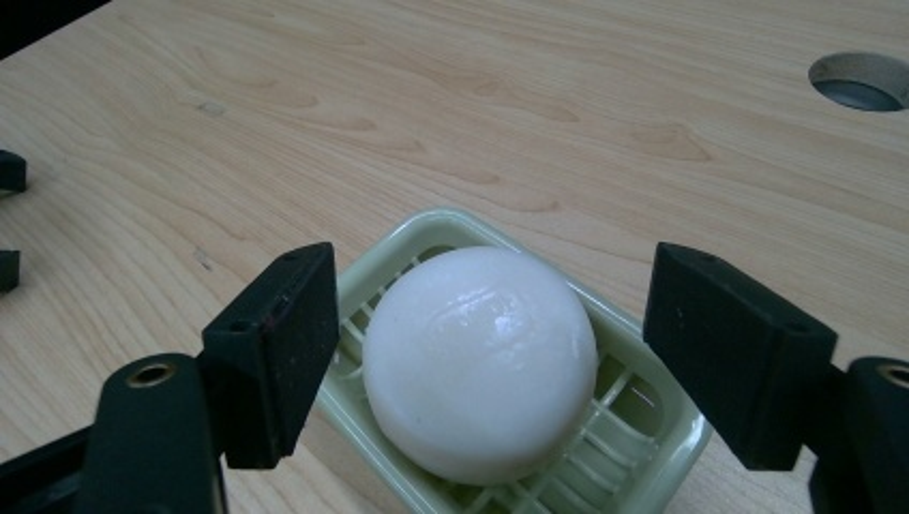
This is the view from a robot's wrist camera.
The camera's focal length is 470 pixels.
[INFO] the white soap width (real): 6.3 cm.
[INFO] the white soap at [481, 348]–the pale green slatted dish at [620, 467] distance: 5.5 cm.
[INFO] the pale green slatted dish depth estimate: 13.2 cm.
